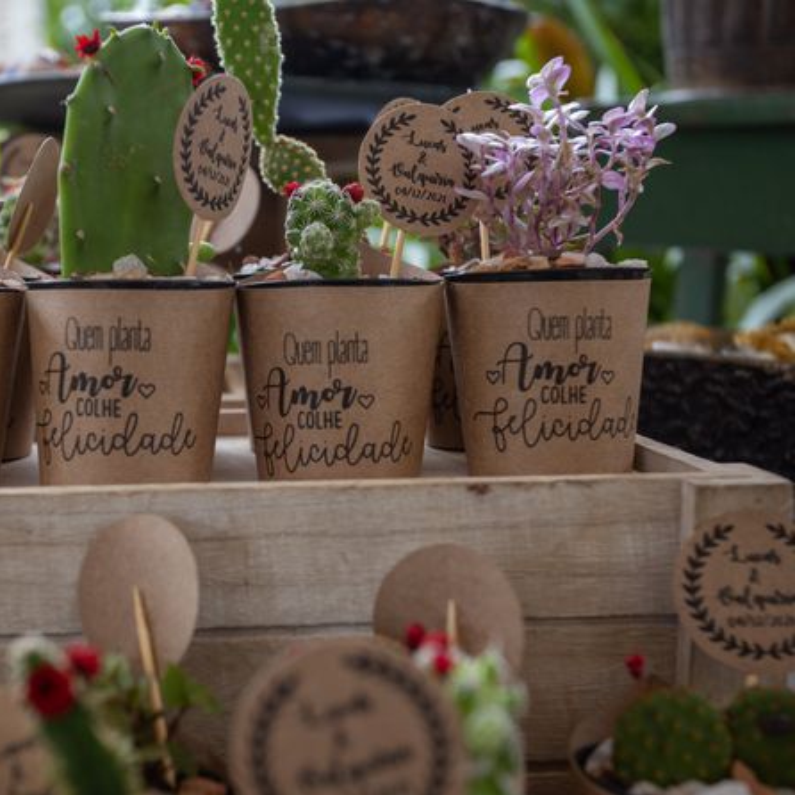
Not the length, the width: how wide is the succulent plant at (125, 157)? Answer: 35 mm
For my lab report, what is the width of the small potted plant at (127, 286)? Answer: 61 mm
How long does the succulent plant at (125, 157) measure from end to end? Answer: 78 mm
